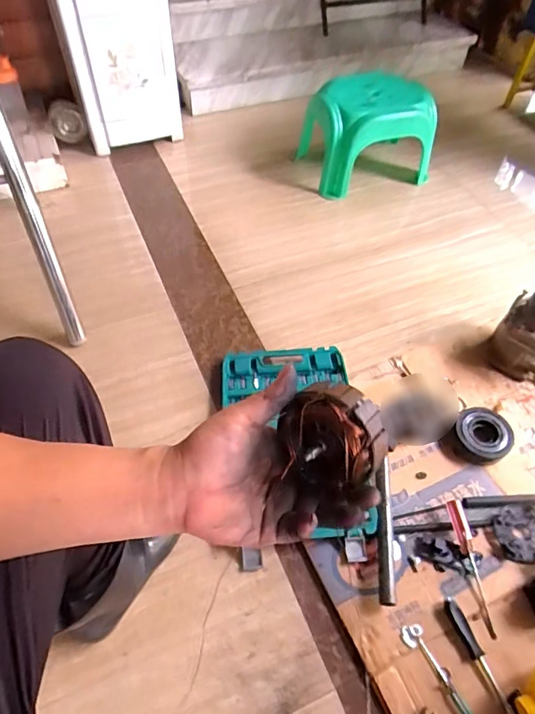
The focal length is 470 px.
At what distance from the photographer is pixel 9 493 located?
0.304 meters

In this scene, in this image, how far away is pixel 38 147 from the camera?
1350 mm

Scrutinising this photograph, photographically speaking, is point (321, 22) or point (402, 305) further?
point (321, 22)

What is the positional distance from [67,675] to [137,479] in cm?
54.8

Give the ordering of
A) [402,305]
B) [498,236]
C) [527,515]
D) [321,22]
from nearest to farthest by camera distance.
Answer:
[527,515] < [402,305] < [498,236] < [321,22]

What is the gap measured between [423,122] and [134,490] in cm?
141.7

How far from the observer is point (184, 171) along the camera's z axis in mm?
1468

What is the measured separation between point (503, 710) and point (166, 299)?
95.7cm

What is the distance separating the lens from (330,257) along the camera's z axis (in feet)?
4.121

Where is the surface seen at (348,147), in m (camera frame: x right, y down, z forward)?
(0.231, -0.601, 1.355)

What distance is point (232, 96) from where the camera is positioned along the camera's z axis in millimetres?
1743

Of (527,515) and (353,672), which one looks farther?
(527,515)

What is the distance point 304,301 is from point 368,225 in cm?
37.2

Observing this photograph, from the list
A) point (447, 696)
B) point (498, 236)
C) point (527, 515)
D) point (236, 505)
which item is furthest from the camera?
point (498, 236)

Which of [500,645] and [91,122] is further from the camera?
[91,122]

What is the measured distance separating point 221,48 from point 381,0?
0.812 meters

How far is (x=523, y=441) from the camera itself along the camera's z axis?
91.5 cm

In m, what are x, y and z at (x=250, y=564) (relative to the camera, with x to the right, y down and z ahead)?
(-0.027, 0.337, 0.767)

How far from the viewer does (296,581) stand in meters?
0.754

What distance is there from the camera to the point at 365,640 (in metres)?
0.691

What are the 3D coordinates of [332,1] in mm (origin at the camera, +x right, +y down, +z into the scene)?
(281, -1532, 2040)

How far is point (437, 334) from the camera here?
3.574 feet

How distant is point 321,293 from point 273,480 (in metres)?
0.861
